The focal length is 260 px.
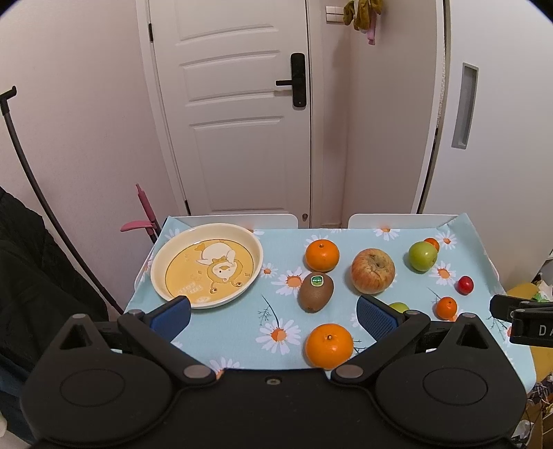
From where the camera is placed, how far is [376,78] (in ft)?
2.26

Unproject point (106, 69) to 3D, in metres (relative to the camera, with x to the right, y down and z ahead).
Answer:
(-0.696, -0.704, 0.732)

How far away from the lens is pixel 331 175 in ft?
4.57

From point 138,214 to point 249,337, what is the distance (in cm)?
103.2

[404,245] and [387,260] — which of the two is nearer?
[387,260]

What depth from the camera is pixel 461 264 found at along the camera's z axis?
0.42m

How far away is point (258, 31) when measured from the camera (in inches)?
35.94

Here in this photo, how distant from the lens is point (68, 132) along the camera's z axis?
61.8cm

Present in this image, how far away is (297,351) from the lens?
33.3 cm

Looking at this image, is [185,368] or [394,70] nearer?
[185,368]

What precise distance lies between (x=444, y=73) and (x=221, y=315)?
24.74 inches

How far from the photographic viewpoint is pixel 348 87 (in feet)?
3.49

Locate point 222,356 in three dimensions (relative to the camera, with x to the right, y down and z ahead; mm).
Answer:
(-71, 165, 331)

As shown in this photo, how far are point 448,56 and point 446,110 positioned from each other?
0.12 m

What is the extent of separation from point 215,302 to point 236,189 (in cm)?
119.2

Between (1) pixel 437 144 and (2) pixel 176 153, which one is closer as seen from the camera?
(1) pixel 437 144

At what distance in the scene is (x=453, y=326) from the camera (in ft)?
0.25

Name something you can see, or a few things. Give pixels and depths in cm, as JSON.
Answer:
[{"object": "kiwi", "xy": [316, 292], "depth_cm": 37.0}, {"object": "cream plate", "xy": [157, 268], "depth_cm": 43.5}, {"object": "big reddish apple", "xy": [372, 275], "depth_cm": 36.0}, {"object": "white door", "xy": [242, 113], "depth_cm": 119.3}]
